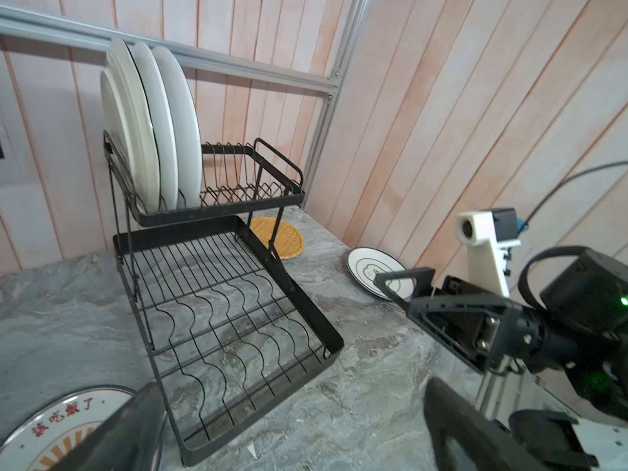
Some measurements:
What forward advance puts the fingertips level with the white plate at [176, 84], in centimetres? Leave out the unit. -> 26.9
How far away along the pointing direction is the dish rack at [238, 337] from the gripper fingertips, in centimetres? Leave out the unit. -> 30.8
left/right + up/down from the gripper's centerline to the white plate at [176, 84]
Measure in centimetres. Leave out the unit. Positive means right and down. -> (-12.2, -10.3)
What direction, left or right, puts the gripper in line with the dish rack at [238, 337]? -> left
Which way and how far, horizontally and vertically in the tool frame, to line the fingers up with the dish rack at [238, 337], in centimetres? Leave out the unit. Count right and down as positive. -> (-9.6, 28.2)
